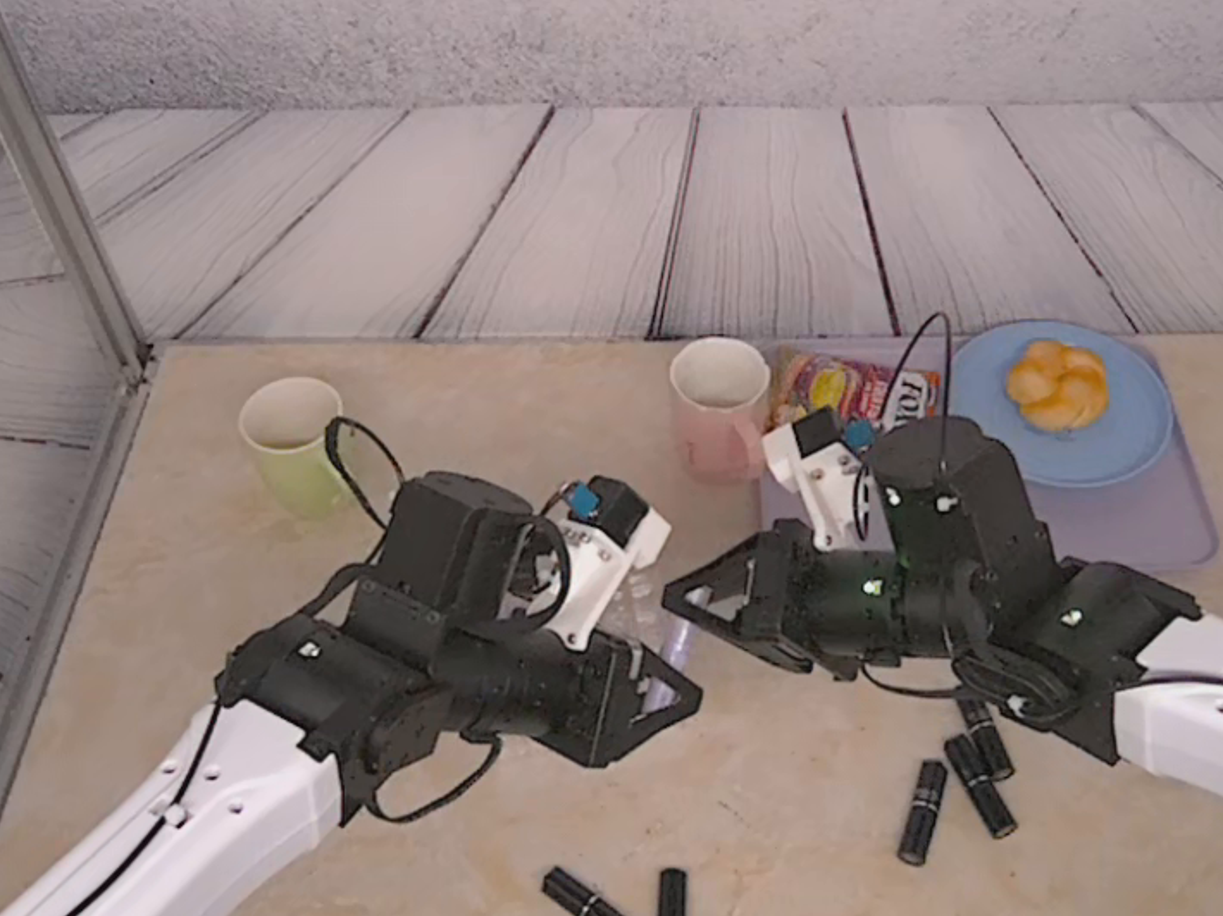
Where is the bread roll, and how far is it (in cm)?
(1058, 388), 115.0 cm
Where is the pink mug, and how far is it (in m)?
(715, 384), 1.072 m
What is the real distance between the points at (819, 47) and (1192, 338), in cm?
49.2
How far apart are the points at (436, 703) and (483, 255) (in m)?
0.669
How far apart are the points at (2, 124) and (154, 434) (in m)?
0.290
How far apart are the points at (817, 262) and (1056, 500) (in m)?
0.302
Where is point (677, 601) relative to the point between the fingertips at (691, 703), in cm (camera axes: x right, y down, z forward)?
-0.8, -6.1, -1.8
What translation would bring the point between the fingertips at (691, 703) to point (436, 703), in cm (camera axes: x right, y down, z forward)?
-11.9, -3.3, -16.5
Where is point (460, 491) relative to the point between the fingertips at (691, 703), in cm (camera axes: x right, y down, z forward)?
-11.3, -12.9, -13.2
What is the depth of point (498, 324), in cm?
126.0
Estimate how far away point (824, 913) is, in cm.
89.2
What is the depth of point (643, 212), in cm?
115.6
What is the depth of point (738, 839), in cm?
92.3
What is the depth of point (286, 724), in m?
0.538
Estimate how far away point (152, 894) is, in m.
0.474
